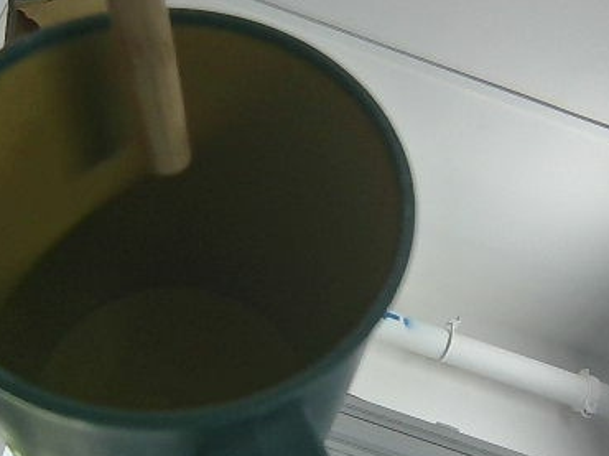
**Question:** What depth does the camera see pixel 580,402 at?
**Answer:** It's roughly 2775 mm from the lens.

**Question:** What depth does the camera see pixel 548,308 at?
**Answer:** It's roughly 2955 mm from the lens.

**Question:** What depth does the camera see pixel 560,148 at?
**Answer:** It's roughly 2557 mm from the lens.

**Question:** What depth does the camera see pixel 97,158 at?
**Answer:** It's roughly 152 mm from the lens.

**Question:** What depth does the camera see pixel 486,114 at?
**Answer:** It's roughly 2515 mm from the lens.

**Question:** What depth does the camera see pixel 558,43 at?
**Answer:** It's roughly 2355 mm from the lens.

